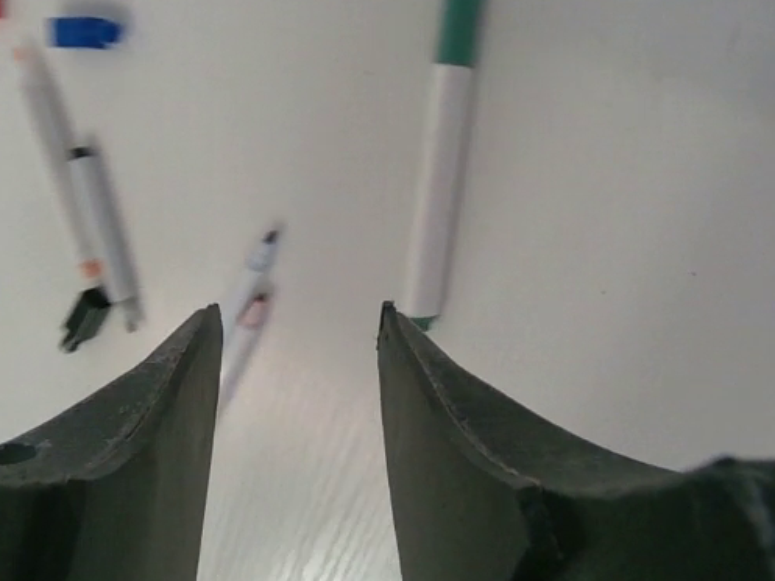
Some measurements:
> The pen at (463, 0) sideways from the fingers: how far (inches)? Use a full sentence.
Lining my fingers up with the pen at (463, 0) takes a sideways move of 2.1 inches right.
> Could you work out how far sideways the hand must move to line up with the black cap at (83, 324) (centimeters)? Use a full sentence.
To line the gripper up with the black cap at (83, 324), it needs to move 10.2 centimeters left.
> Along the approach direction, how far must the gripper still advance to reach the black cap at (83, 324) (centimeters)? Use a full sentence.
The along-axis distance from the fingertips to the black cap at (83, 324) works out to 8.8 centimeters.
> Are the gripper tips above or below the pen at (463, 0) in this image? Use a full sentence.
In the image, the gripper tips are below the pen at (463, 0).
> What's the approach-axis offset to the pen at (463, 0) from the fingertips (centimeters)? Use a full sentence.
The forward offset of the pen at (463, 0) from the gripper's fingertips along the tool axis is 11.7 centimeters.
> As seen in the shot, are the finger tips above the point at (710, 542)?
Yes.
